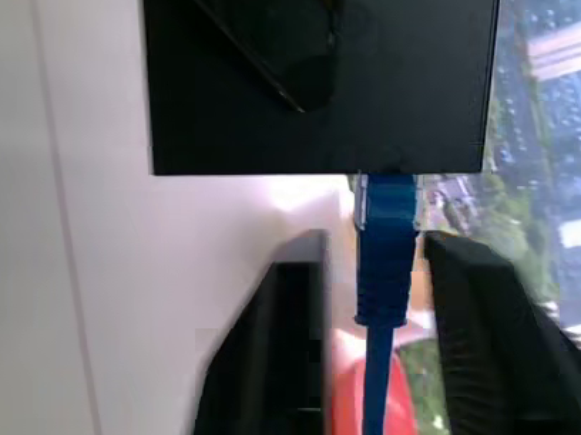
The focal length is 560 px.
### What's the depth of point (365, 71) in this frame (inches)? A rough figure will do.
The range from the camera to point (365, 71) is 4 inches.

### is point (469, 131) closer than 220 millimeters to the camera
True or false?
True

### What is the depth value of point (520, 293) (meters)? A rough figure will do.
The camera is separated from point (520, 293) by 0.08 meters.

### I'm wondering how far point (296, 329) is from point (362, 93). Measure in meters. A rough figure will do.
The segment joining point (362, 93) and point (296, 329) has a length of 0.04 meters.

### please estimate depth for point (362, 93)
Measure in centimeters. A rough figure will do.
In camera coordinates, point (362, 93) has a depth of 9 centimeters.

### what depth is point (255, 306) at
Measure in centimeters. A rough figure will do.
Point (255, 306) lies at roughly 8 centimeters from the camera.

